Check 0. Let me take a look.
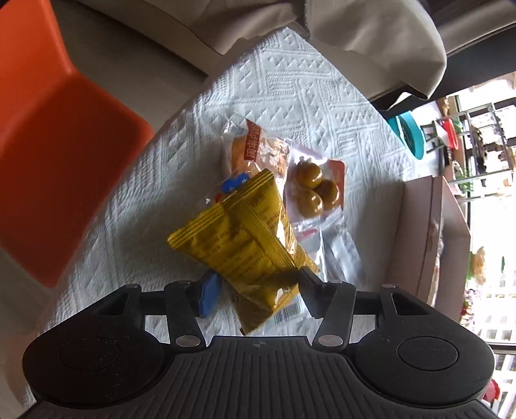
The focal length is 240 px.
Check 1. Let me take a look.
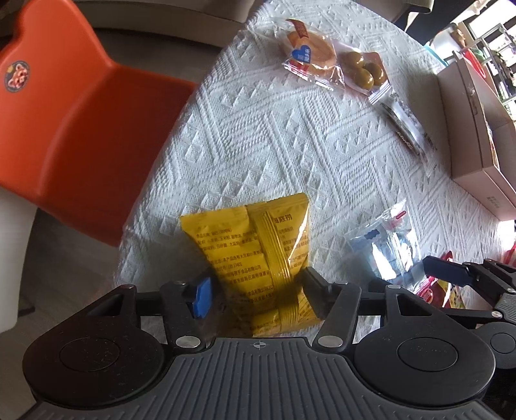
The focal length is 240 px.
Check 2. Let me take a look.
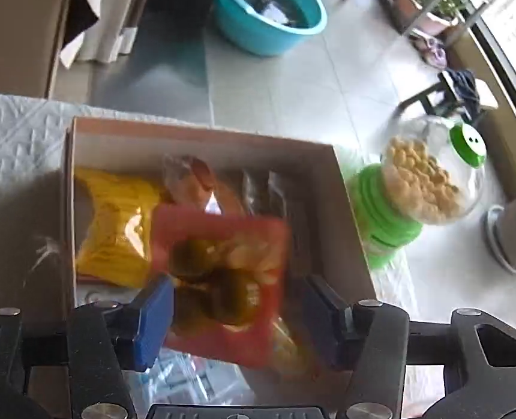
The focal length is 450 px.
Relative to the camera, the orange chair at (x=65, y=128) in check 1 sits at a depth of 0.34 meters.
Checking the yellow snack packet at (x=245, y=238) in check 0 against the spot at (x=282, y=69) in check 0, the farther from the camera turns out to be the spot at (x=282, y=69) in check 0.
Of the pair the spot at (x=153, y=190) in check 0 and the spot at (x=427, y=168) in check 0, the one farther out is the spot at (x=427, y=168) in check 0.
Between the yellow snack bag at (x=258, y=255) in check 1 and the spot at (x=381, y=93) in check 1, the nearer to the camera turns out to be the yellow snack bag at (x=258, y=255) in check 1.
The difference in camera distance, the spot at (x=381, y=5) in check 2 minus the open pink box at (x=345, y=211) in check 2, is 1.68 meters.
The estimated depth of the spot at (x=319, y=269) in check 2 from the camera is 0.35 meters.
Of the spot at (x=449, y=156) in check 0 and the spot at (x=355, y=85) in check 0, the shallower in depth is the spot at (x=355, y=85) in check 0.
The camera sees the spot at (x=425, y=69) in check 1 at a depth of 0.26 meters.
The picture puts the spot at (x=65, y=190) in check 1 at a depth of 0.33 meters.
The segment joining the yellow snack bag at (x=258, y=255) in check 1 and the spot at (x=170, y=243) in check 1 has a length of 0.07 meters.
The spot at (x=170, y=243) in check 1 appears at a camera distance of 0.16 meters.
